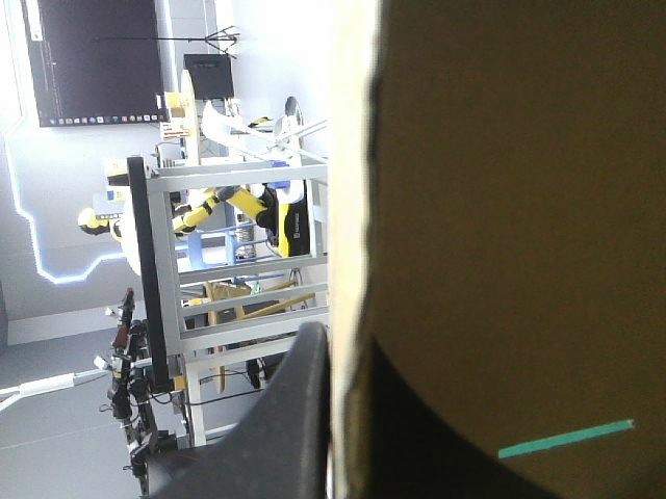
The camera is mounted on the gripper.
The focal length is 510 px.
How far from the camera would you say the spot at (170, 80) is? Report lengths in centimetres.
about 468 centimeters

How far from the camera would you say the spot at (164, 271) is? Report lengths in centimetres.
about 158 centimeters

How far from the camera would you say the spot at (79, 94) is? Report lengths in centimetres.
about 452 centimeters

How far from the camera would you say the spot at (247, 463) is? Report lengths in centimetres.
about 7 centimeters

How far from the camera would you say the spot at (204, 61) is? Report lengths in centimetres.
about 436 centimeters

